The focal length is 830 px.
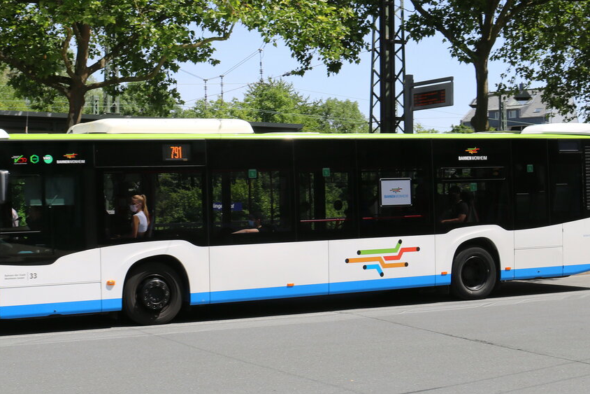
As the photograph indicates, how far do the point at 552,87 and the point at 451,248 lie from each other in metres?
16.5

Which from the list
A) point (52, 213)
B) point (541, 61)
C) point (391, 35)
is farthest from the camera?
point (541, 61)

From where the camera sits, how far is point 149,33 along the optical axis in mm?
15795

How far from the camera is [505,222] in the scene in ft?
48.3

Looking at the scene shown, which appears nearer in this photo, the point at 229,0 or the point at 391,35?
the point at 229,0

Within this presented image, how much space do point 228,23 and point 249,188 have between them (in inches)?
229

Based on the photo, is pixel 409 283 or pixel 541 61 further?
pixel 541 61

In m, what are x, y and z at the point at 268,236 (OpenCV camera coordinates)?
(-0.41, 0.60, 12.70)

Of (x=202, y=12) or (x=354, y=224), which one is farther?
(x=202, y=12)

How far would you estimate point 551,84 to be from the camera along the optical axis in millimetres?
28807

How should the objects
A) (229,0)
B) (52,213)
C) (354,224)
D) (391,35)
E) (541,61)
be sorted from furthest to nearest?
(541,61) > (391,35) > (229,0) > (354,224) > (52,213)

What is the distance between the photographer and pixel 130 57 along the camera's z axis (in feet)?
56.5

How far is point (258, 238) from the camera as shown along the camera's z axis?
1264cm

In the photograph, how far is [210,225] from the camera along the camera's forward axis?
1232cm

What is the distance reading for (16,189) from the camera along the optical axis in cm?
1107

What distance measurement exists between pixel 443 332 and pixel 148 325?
422cm

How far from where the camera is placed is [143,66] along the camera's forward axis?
17164 millimetres

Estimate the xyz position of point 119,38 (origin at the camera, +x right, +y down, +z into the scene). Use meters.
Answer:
(-3.68, -3.31, 17.35)

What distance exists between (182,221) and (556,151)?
7216 millimetres

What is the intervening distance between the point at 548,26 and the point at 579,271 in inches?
426

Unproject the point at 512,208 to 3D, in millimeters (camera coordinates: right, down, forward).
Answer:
(3858, 201, 14802)

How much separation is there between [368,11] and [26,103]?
165ft

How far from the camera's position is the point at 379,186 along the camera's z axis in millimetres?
13681
